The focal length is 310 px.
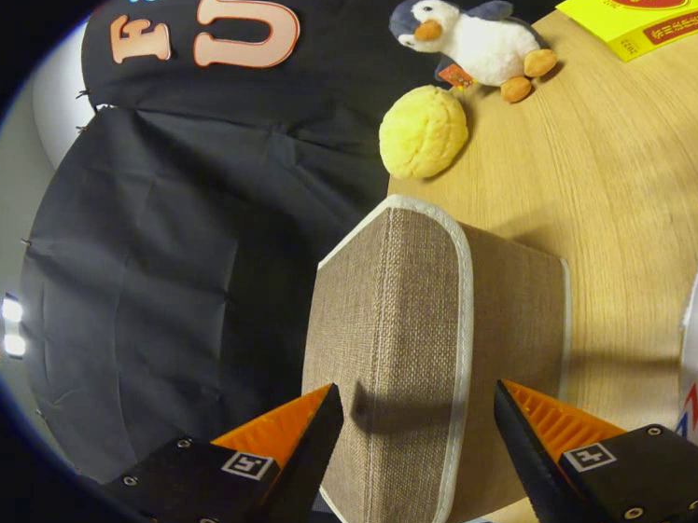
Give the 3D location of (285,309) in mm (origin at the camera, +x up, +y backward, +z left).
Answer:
(-157, -877, 191)

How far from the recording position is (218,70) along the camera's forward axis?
646 mm

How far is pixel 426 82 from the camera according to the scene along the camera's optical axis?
0.64 metres

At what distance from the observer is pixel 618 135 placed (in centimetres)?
18.1

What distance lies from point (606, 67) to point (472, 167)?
265mm

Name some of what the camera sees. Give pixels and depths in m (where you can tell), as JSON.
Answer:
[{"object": "wooden table", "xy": [646, 168], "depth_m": 0.154}, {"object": "yellow bun-shaped toy", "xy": [422, 130], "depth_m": 0.439}, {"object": "tan woven storage box", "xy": [403, 326]}, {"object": "plush penguin", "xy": [478, 36]}, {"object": "yellow booklet", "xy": [646, 9]}]

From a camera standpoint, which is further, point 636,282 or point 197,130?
point 197,130

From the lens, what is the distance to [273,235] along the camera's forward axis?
90.4 cm

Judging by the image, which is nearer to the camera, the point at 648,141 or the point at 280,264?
the point at 648,141

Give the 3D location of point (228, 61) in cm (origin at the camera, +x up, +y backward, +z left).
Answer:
(60.5, -60.8, 36.9)

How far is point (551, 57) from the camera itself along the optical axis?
0.721 feet

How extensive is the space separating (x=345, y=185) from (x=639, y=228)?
0.83m

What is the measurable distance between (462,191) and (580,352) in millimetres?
316

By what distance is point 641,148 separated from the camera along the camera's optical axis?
0.16 metres

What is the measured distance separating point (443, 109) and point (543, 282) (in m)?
0.36

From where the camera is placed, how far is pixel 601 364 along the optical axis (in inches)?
6.72

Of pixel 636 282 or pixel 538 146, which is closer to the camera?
pixel 636 282

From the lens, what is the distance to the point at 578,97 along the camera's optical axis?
22.4cm
